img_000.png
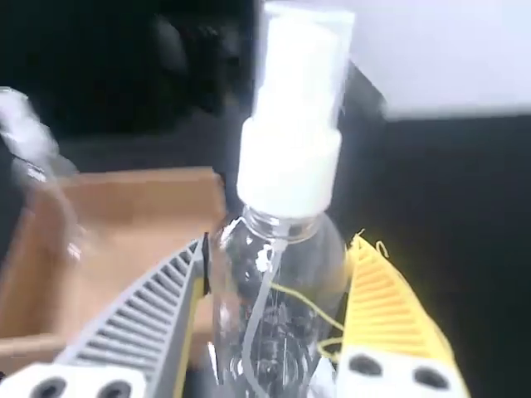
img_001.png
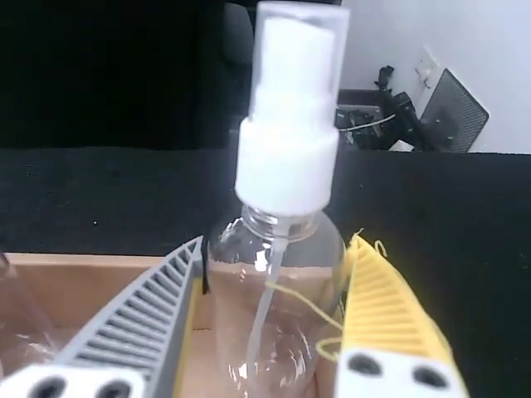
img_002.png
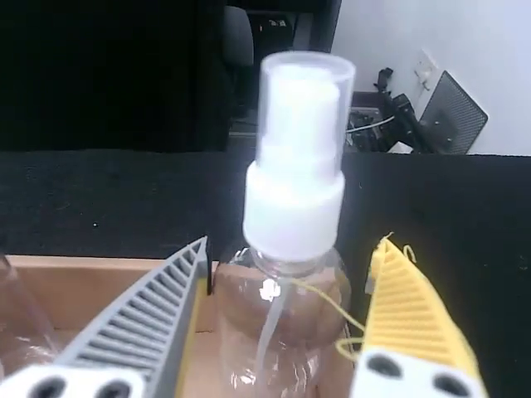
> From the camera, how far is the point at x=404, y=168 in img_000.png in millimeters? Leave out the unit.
495
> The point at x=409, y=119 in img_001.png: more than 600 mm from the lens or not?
Yes
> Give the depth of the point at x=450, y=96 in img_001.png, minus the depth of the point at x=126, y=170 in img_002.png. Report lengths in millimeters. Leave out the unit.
870
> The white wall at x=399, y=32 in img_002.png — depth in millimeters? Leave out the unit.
1470
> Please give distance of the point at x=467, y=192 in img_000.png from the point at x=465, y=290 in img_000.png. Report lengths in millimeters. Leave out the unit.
154
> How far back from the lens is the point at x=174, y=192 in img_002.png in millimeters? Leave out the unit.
294
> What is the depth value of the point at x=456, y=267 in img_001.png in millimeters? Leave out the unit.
242
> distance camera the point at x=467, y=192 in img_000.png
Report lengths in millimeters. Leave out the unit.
462
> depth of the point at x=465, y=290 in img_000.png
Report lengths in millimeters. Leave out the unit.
354
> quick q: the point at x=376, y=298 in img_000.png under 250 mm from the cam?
Yes
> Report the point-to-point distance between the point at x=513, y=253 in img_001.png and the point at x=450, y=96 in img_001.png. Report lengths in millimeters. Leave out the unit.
1079
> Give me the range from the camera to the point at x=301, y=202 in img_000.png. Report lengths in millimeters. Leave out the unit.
95
